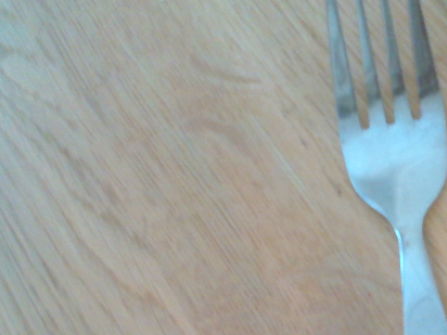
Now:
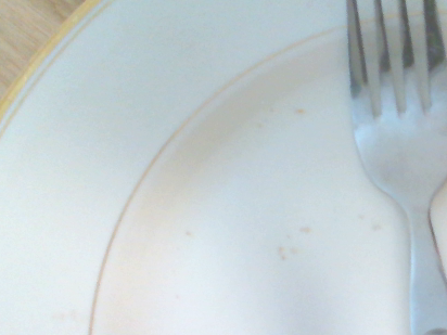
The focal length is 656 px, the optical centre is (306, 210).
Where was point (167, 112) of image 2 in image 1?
out of view
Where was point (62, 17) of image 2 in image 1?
out of view
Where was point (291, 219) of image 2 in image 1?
out of view
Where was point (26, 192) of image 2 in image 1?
out of view
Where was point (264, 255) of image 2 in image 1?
out of view
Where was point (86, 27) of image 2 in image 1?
out of view
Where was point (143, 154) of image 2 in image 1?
out of view
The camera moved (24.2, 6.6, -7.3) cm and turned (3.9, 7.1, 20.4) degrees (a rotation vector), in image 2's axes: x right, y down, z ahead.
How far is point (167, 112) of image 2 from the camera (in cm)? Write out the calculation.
Same point in image 1: out of view, so can't triangulate
Estimated depth ≈ 18.5 cm
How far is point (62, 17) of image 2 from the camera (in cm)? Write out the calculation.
Same point in image 1: out of view, so can't triangulate
Estimated depth ≈ 21.8 cm
